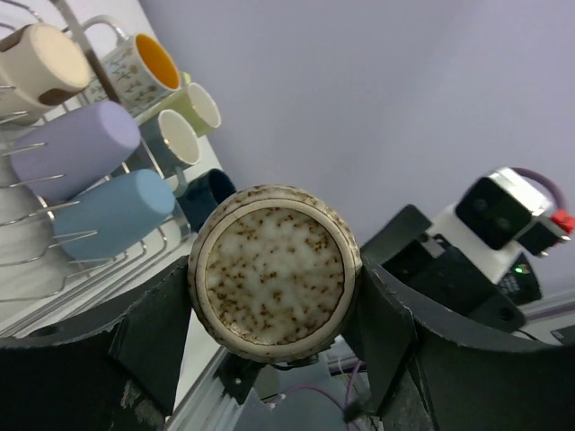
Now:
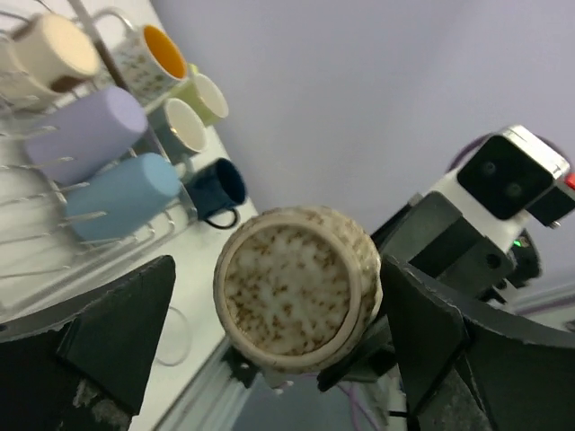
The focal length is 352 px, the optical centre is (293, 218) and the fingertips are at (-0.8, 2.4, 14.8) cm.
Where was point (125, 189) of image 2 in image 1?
[118, 207]
